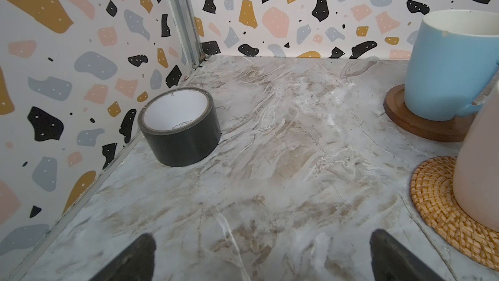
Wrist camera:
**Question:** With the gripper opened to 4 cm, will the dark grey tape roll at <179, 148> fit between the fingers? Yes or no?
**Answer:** no

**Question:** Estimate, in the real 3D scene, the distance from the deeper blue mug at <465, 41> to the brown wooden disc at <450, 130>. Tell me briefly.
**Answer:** Estimated: 10.1 cm.

